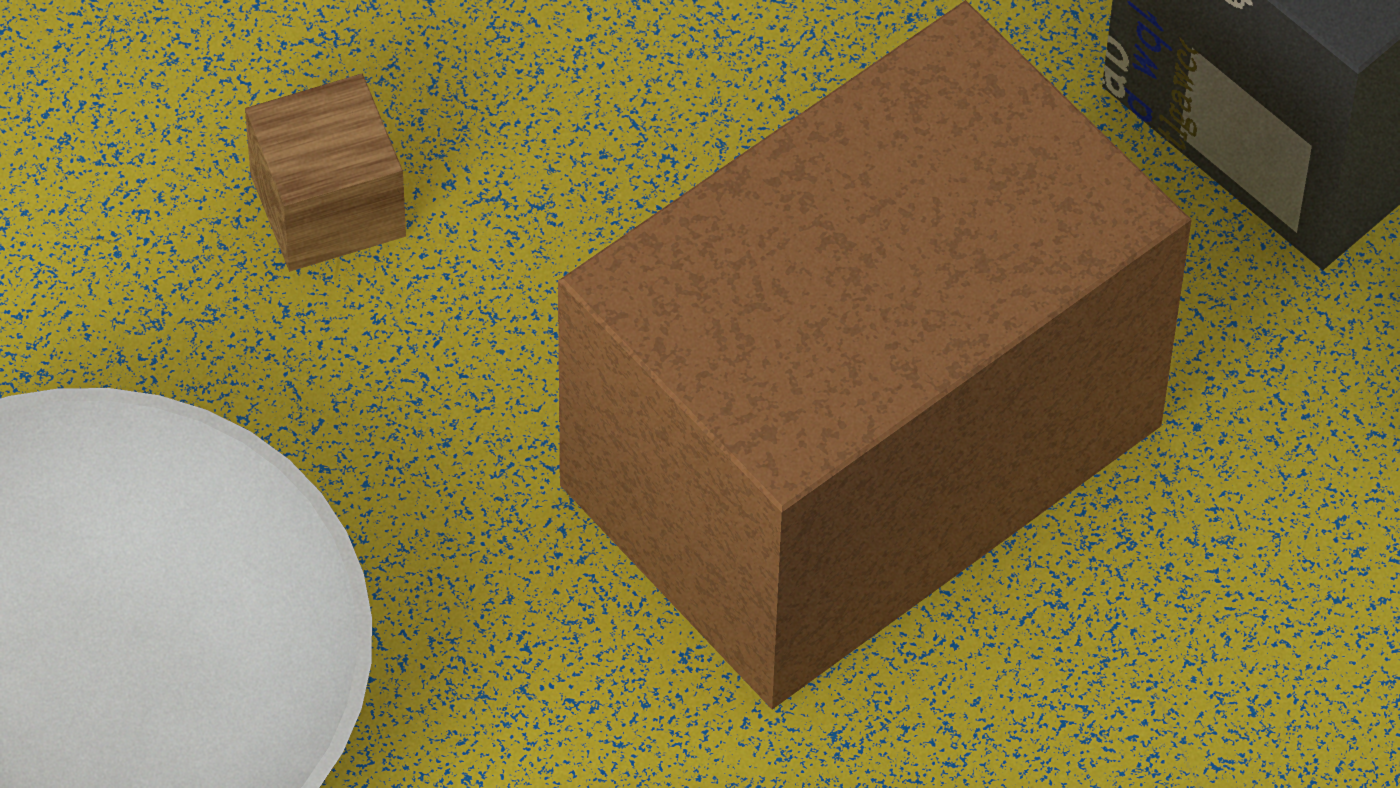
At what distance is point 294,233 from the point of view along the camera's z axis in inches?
52.87

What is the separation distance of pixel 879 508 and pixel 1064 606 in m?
0.068

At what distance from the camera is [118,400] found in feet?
4.260

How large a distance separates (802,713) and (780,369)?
0.088m

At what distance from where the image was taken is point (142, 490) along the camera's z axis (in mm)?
1308

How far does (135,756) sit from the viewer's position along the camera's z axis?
4.231 feet

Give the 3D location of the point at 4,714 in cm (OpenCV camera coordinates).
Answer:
(-14.1, 6.5, 129.4)

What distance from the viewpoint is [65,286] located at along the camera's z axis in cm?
135.2

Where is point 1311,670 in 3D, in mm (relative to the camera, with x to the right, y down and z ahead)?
(125, 57, 1308)

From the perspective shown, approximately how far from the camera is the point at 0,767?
1.288 meters

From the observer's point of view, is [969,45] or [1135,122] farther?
[1135,122]

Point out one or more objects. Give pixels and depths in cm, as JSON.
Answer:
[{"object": "block", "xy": [326, 172], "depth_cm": 133.7}]

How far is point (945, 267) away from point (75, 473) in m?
0.187

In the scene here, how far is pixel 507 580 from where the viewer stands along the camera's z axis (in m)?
1.317

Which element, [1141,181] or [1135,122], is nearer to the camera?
[1141,181]

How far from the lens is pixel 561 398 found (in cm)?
129.7

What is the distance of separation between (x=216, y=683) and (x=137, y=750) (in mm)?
22
